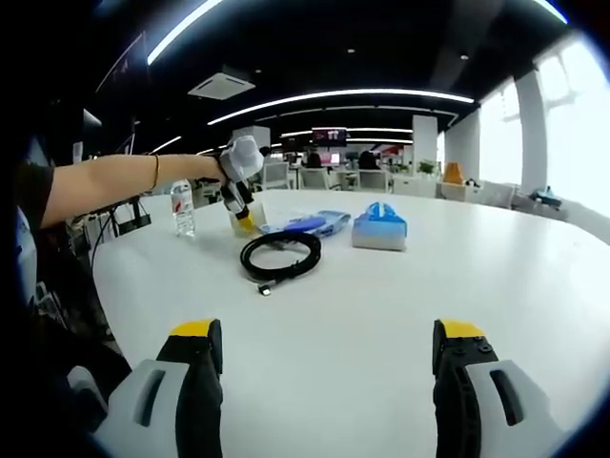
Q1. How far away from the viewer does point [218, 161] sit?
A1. Around 35.0 cm

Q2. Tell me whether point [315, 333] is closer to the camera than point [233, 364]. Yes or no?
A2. No

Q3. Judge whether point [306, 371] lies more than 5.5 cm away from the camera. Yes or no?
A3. Yes

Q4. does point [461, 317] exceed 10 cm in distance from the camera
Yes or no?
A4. Yes

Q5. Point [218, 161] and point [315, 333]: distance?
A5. Around 35.8 cm

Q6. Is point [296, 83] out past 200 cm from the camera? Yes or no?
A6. Yes

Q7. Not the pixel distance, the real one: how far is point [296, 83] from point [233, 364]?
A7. Around 397.3 cm

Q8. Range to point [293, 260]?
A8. Around 33.3 cm

